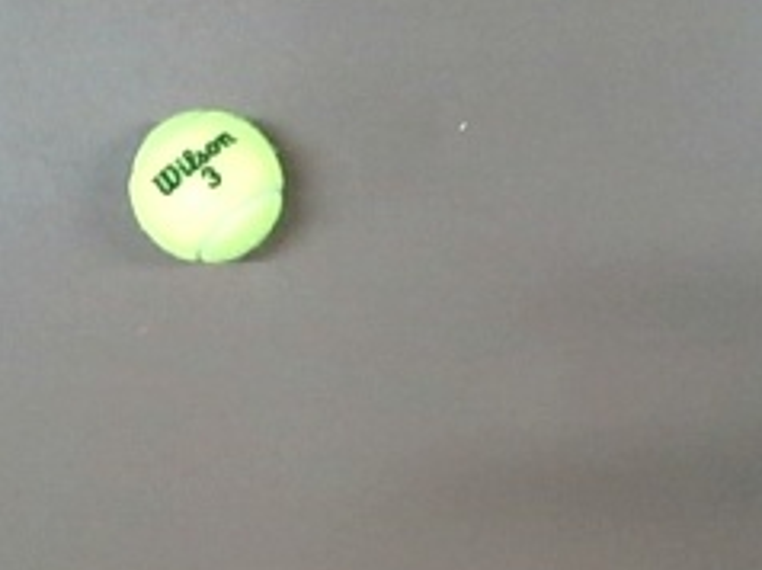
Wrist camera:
the ball how wide
Say it as you would aloud.
=> seven centimetres
